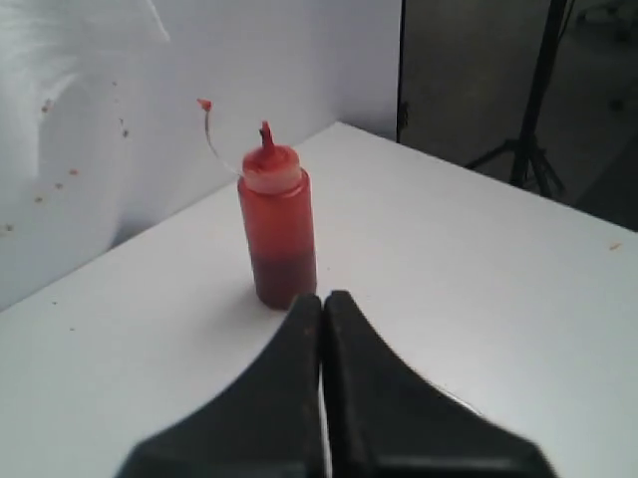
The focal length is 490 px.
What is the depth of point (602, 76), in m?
2.707
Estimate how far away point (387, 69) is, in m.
0.800
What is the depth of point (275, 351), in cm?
9.2
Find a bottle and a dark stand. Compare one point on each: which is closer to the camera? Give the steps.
Bottle: pixel (276, 233), depth ~ 43.4 cm
Dark stand: pixel (542, 91), depth ~ 137.9 cm
Compare the depths: 43.4 < 137.9
Closer to the camera: bottle
